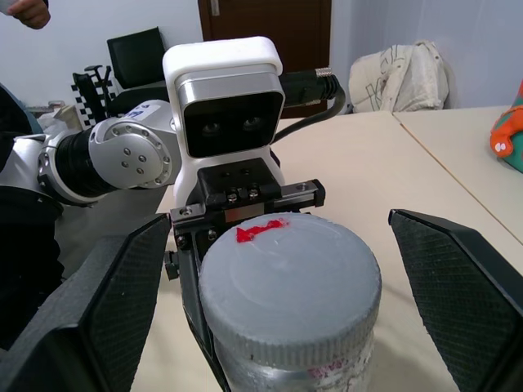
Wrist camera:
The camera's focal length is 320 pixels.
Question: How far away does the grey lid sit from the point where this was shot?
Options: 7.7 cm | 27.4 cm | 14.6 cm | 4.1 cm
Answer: 7.7 cm

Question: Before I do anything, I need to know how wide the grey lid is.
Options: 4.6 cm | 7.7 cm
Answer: 4.6 cm

